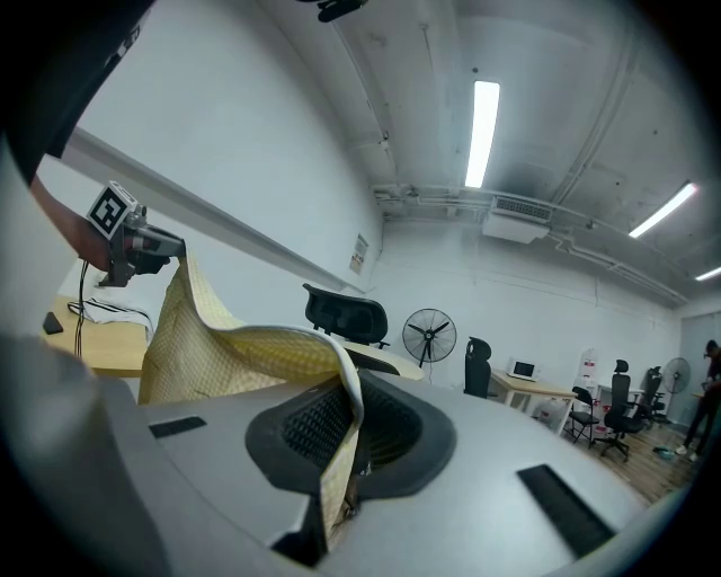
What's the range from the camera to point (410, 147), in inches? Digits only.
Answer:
72.1
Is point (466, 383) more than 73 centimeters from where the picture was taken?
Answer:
yep
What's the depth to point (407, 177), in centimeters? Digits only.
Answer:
239.2
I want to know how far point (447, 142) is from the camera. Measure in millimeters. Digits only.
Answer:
1585
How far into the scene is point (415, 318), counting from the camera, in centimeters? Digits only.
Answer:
254.1
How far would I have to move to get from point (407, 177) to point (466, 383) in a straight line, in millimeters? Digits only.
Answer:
2857
